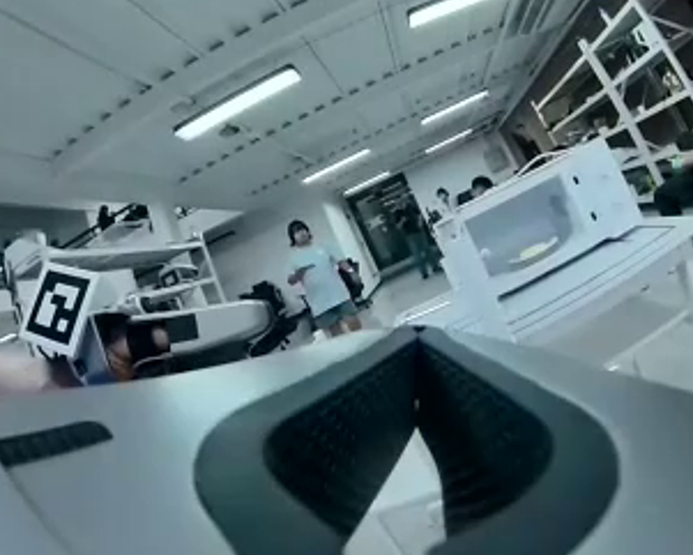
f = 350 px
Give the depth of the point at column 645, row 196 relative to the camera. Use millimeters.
2824 mm
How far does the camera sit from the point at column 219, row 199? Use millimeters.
4678 mm
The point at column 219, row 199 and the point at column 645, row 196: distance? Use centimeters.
525.3 cm
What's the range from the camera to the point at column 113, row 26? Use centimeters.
166.1 cm
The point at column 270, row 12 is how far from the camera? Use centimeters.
202.8 cm
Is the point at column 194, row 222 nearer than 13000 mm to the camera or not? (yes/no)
Yes
